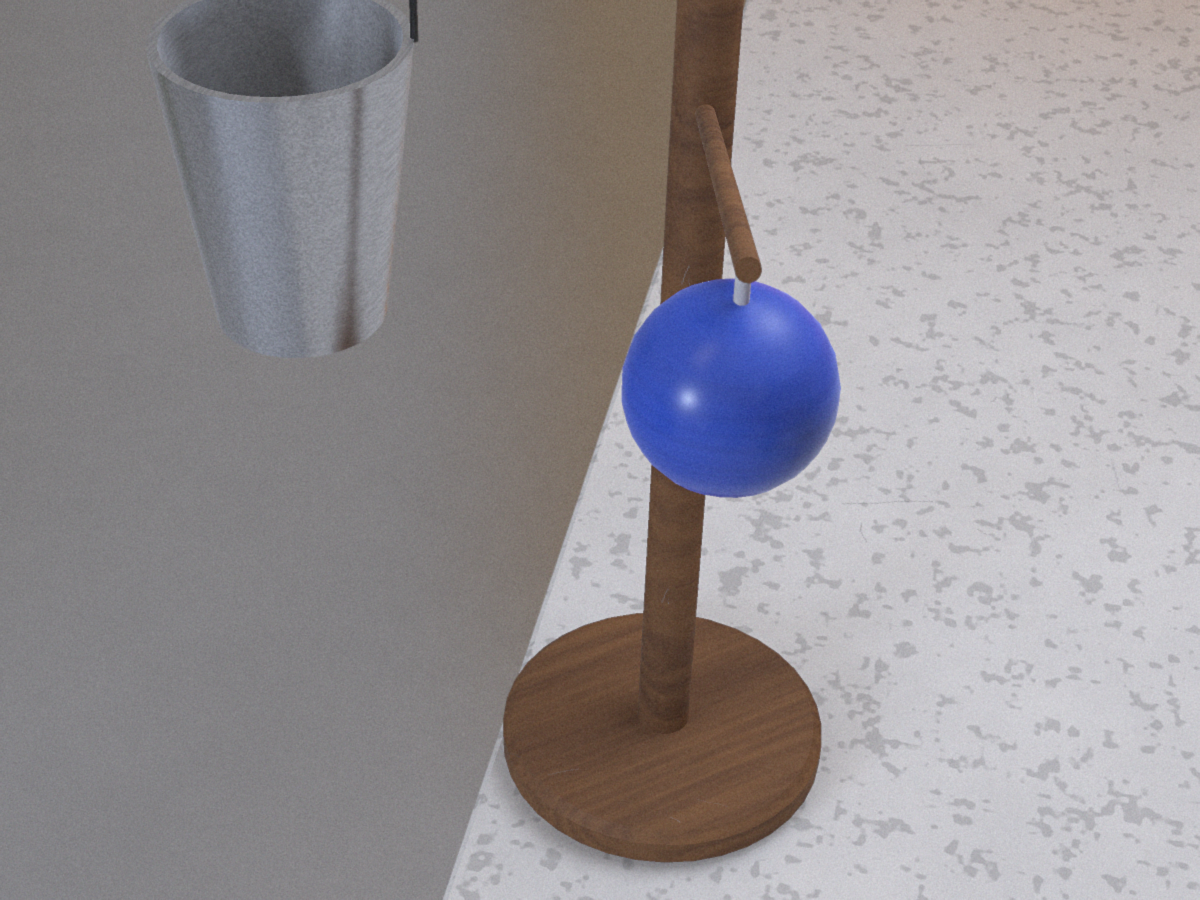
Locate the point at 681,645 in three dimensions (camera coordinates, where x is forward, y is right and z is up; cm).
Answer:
(62.0, 2.5, -6.0)

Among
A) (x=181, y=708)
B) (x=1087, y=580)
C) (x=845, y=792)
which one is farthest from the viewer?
(x=181, y=708)

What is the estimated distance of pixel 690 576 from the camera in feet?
1.979

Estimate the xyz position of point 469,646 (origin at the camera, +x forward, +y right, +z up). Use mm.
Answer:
(1603, -104, -156)

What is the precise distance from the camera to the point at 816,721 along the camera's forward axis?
0.651 metres

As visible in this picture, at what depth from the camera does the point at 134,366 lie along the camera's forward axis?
188.4cm

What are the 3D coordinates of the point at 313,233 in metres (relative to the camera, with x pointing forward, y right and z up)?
(0.552, -0.078, 0.059)

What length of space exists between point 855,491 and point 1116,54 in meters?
0.403

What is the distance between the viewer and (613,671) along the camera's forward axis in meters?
0.664

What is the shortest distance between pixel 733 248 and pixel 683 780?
0.946 ft

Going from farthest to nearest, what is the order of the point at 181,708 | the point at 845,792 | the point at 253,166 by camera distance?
the point at 181,708, the point at 845,792, the point at 253,166

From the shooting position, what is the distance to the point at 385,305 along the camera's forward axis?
596 millimetres

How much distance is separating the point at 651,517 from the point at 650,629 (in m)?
0.043

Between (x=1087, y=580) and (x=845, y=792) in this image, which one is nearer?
(x=845, y=792)

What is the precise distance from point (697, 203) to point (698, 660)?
200mm

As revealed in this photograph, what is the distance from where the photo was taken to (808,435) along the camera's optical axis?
381 millimetres

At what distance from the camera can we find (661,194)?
2.152 m

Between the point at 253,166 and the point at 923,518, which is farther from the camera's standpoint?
the point at 923,518

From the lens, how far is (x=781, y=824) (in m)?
0.628

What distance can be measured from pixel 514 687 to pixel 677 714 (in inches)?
2.24

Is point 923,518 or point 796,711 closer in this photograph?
point 796,711

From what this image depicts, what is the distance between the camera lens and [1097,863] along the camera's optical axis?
24.57 inches

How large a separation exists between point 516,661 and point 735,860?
977 millimetres
